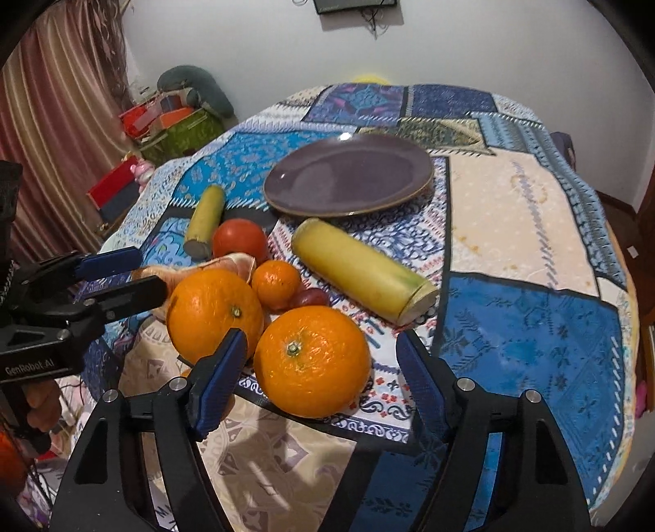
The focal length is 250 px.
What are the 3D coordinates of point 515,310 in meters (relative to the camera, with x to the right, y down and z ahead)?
(0.145, 0.029, 0.145)

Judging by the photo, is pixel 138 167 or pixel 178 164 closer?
pixel 178 164

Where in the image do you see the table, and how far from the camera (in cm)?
(512, 205), 20.6 cm

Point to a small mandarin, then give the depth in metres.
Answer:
[275,282], 0.175 metres

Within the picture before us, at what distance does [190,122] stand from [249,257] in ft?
5.071

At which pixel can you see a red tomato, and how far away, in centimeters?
(240, 242), 20.0 centimeters

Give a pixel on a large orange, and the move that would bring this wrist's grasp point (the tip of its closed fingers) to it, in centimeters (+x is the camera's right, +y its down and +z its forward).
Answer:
[312,360], offset (-0.4, 0.6, -1.5)

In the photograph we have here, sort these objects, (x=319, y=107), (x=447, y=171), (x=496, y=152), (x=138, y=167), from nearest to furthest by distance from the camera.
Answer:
1. (x=447, y=171)
2. (x=496, y=152)
3. (x=319, y=107)
4. (x=138, y=167)

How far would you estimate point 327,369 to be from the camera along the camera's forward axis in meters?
0.112

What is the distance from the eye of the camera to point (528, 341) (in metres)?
0.128

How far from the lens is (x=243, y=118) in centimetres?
141.3

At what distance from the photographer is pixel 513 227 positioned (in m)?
0.190

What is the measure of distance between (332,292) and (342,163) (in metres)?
0.190

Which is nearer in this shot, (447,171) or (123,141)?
(447,171)

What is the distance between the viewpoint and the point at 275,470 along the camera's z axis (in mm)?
106

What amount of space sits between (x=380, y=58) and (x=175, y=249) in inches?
52.46

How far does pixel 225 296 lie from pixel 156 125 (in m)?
1.570

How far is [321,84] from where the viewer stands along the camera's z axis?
1131 mm

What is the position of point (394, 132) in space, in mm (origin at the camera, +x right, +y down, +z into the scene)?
(135, -250, 394)

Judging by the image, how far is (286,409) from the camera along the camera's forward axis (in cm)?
11.5

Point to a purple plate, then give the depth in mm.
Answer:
(409, 160), 262 mm

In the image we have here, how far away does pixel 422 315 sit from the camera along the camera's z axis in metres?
0.162
